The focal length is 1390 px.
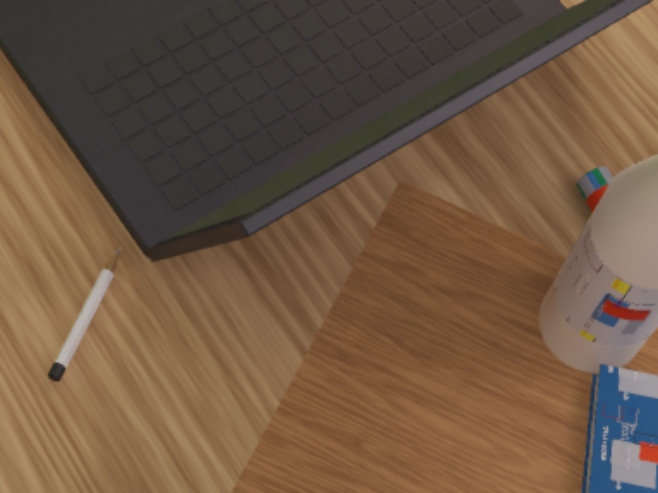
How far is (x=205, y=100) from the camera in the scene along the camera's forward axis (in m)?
0.844

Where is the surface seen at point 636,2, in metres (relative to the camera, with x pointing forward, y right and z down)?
(0.687, 0.150, -0.119)

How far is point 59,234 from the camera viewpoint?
80.8 centimetres

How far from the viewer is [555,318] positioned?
2.562 ft

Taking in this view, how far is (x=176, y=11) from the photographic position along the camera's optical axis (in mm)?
871

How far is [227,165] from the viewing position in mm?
824

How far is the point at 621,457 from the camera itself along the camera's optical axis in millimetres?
763

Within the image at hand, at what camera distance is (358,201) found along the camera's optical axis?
836 millimetres

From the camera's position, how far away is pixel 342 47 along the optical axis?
87.0cm

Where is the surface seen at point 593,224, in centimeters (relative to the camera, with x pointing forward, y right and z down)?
(70.6, 13.2, -1.1)

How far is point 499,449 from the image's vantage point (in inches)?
30.53

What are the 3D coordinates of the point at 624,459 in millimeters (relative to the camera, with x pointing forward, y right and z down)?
(762, 158, 114)
